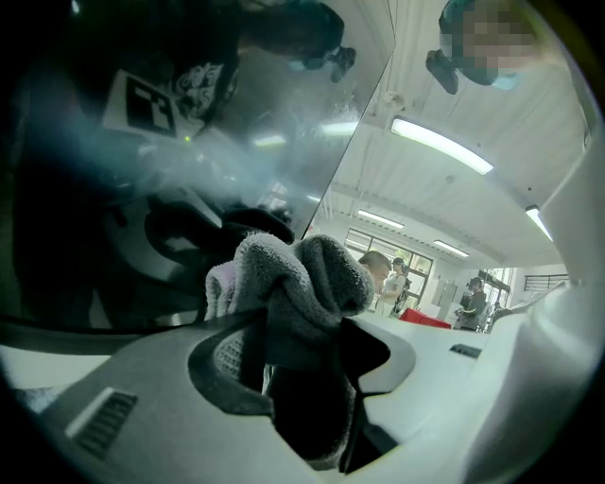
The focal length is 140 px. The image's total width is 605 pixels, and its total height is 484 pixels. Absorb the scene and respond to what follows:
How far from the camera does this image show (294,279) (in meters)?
0.090

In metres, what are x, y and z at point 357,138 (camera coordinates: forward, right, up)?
(1.840, 0.876, 1.587)

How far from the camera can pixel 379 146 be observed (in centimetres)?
179.5

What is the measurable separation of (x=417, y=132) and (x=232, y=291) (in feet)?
6.016

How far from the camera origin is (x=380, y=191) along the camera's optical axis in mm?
2909

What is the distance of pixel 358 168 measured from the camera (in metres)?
2.536

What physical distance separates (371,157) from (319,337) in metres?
2.787

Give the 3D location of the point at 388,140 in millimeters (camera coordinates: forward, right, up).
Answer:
(1622, 1260, 1461)

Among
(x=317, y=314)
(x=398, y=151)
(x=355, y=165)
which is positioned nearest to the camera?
(x=317, y=314)

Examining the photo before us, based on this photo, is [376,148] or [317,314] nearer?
[317,314]

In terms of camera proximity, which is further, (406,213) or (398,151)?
(406,213)

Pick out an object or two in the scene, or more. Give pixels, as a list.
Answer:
- grey cloth (302, 274)
- TV screen (143, 142)

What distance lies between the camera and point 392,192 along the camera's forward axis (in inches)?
107.19

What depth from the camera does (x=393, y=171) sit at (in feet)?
7.096

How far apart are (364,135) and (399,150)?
58.3cm

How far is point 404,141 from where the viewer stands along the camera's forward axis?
149.6 cm

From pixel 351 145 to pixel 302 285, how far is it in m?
2.653

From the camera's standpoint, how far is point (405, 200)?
2.779m
